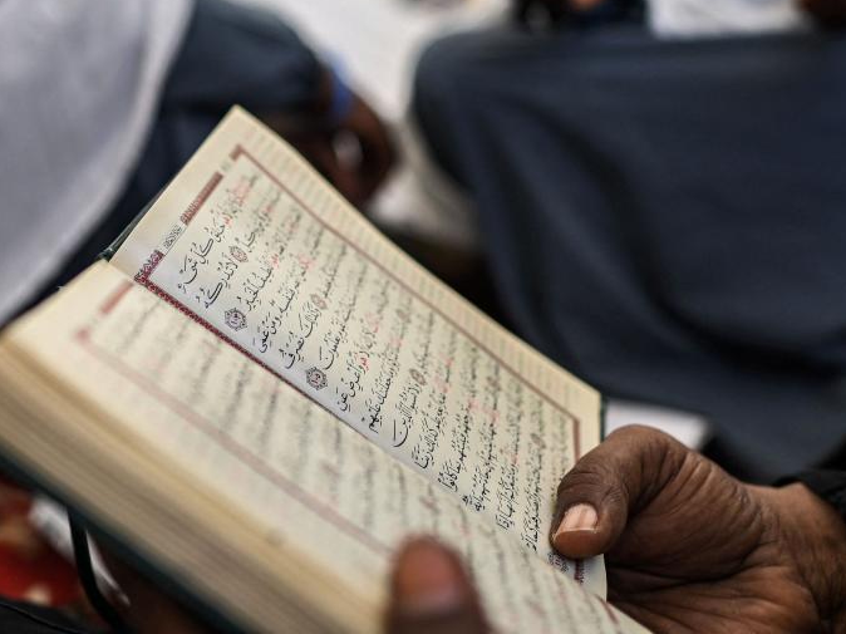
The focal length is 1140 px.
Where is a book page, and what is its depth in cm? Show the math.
Location: (364, 329)
Edges: (172, 182), (601, 566)
Apparent size = sqrt((601 - 172)**2 + (566 - 182)**2) = 576 px
Real size ~ 17.0 cm
Distance from the camera = focal length * real size / apparent size = 1140 * 17.0 / 576 = 33.6 cm
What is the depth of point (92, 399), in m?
0.249
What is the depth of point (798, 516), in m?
0.393
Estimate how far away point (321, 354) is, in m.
0.320
